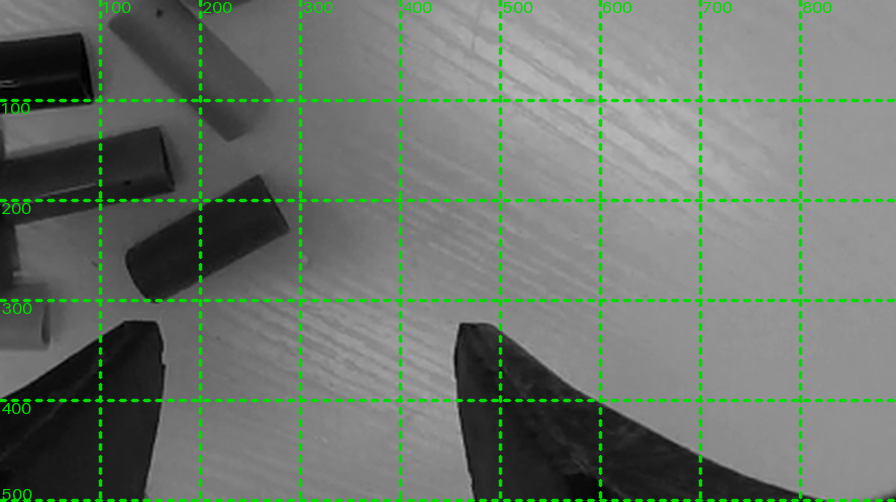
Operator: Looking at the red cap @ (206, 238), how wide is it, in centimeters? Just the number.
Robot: 1.2
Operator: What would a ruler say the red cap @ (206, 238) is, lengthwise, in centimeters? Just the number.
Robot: 3.1
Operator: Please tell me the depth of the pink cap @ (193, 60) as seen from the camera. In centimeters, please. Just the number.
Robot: 14.9
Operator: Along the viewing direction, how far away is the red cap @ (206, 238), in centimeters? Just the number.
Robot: 16.1
